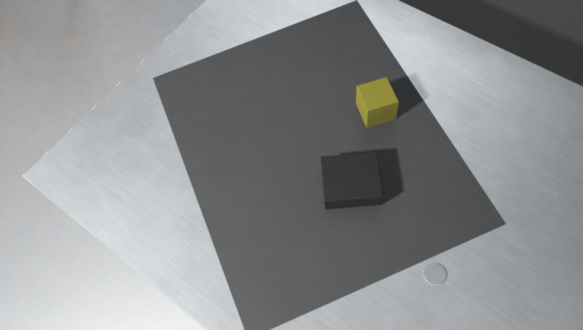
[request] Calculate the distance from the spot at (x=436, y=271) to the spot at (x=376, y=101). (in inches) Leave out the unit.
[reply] 8.8
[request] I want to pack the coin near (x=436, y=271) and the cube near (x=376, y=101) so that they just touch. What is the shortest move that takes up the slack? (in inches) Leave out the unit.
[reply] 7.8
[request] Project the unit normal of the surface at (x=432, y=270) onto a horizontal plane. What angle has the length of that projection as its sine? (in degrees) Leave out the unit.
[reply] 0
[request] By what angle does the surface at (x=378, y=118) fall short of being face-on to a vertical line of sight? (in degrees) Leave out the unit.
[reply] 90
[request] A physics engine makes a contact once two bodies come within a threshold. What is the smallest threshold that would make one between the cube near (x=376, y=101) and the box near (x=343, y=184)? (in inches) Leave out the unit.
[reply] 2.0
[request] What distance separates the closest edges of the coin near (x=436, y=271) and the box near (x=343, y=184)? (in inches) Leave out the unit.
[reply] 3.6
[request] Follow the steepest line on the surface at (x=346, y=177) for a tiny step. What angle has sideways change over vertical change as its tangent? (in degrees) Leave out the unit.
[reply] 90
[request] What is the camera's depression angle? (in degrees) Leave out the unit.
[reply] 62
